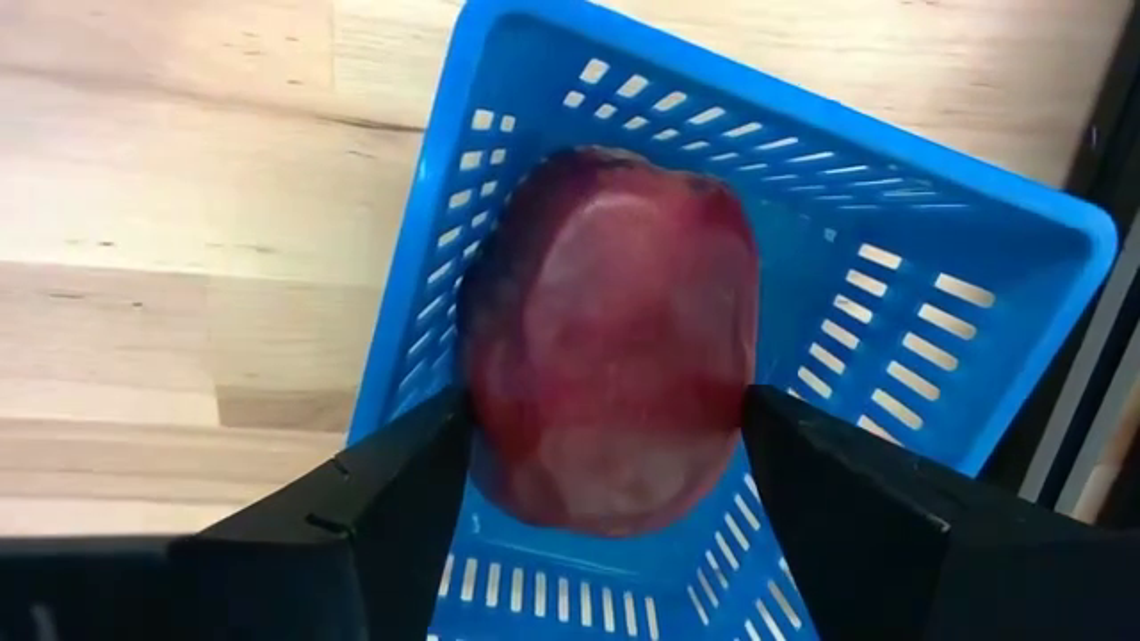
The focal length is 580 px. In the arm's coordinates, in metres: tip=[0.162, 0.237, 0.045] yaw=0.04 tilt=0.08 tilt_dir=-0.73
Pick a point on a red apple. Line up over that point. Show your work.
Red apple: at (613, 339)
Where the gripper would land: (621, 421)
Gap right in the picture ≈ -0.003 m
Gap up in the picture ≈ 0.020 m
Picture right, in the arm's axes = (cos(yaw), sin(yaw)) = (cos(0.04), sin(0.04)) = (0.999, 0.040)
Picture up, in the arm's axes = (-sin(yaw), cos(yaw)) = (-0.040, 0.999)
Move = gap right × picture right + gap up × picture up = -0.003 × (0.999, 0.040) + 0.020 × (-0.040, 0.999) = (-0.004, 0.020) m
Target = tip + move = (0.162, 0.237) + (-0.004, 0.020) = (0.158, 0.257) m
Distance to move = √((-0.004)² + 0.020²) = 0.02040 m
Lined up before the move (within 0.02 m)? 0.02040 ≥ 0.02, so no
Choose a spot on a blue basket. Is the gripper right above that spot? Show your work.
Blue basket: at (909, 305)
Where the gripper would land: (621, 421)
Gap right in the picture ≈ 0.081 m
Gap up in the picture ≈ 0.005 m
Picture right, in the arm's axes = (cos(yaw), sin(yaw)) = (cos(0.04), sin(0.04)) = (0.999, 0.040)
Picture up, in the arm's axes = (-sin(yaw), cos(yaw)) = (-0.040, 0.999)
Move = gap right × picture right + gap up × picture up = 0.081 × (0.999, 0.040) + 0.005 × (-0.040, 0.999) = (0.081, 0.008) m
Target = tip + move = (0.162, 0.237) + (0.081, 0.008) = (0.243, 0.245) m
Distance to move = √(0.081² + 0.008²) = 0.081 m
Lined up (within 0.02 m)? 0.081 ≥ 0.02, so no
